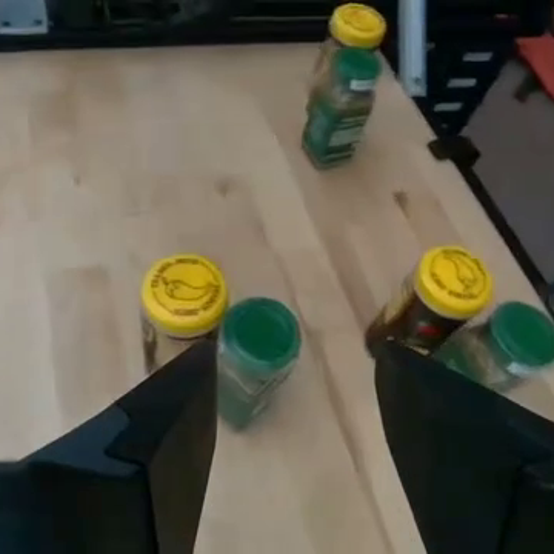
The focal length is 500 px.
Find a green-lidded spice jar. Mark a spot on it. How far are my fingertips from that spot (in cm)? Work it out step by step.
Where the fingertips would meet: at (299, 369), depth ≈ 11.0 cm
Green-lidded spice jar: at (339, 110), depth ≈ 44.0 cm
Ahead = object depth - fingertip depth = 44.0 - 11.0 = 33.0 cm
Right of the fingertips ≈ 6.6 cm
Down from the fingertips ≈ -17.1 cm
Total distance = √(ahead² + right² + down²) = √(33.0² + 6.6² + (-17.1)²) = 37.7 cm
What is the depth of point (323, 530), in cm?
32.4
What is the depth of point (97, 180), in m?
0.446
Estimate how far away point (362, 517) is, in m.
0.332
